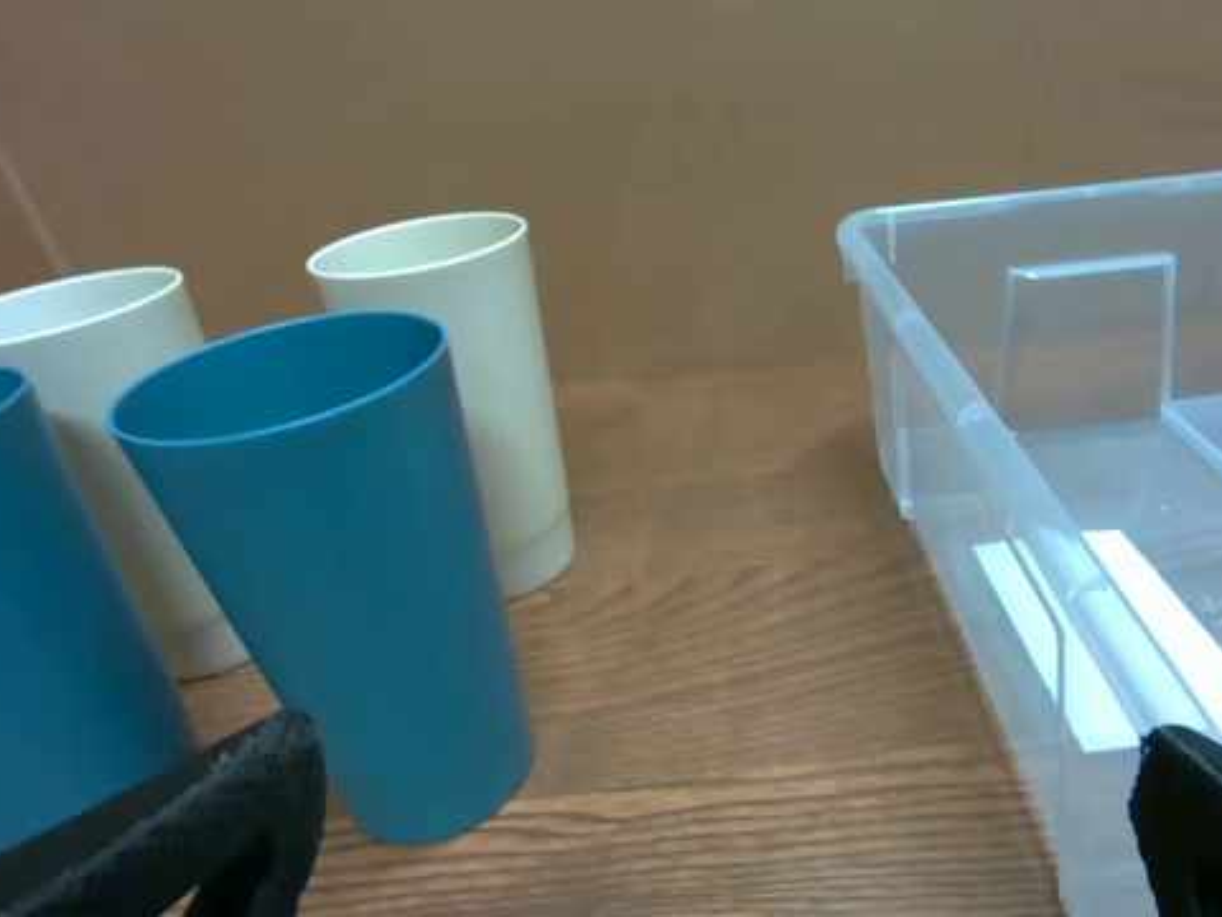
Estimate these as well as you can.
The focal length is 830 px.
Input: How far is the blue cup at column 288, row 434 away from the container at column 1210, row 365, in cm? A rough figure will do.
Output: Around 46 centimetres, point to point.
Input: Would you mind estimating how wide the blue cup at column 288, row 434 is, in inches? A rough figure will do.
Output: Looks like 3 inches.
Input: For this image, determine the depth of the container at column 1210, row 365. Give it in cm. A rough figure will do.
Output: Depth: 47 centimetres.
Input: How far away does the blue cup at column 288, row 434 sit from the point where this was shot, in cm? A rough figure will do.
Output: It's roughly 20 centimetres from the lens.
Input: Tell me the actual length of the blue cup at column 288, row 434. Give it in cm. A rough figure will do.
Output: close to 18 centimetres
